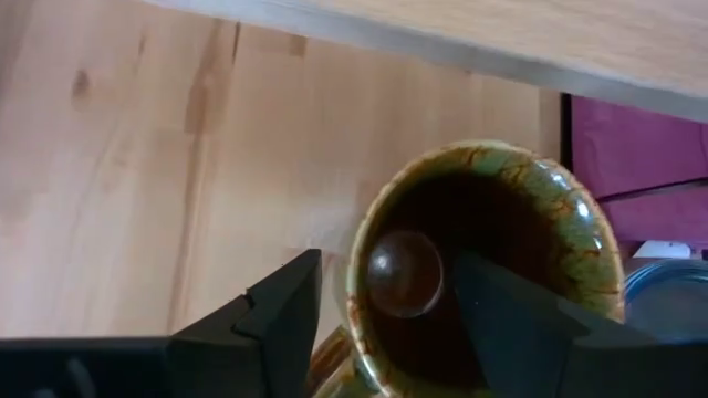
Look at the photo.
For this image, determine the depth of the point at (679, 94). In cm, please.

13.2cm, roughly.

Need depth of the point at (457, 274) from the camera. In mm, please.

103mm, roughly.

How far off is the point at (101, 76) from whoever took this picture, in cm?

Close to 24.8cm.

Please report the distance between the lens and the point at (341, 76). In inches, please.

Looks like 11.4in.

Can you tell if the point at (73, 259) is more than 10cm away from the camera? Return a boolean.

True

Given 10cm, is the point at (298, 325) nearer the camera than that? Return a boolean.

True

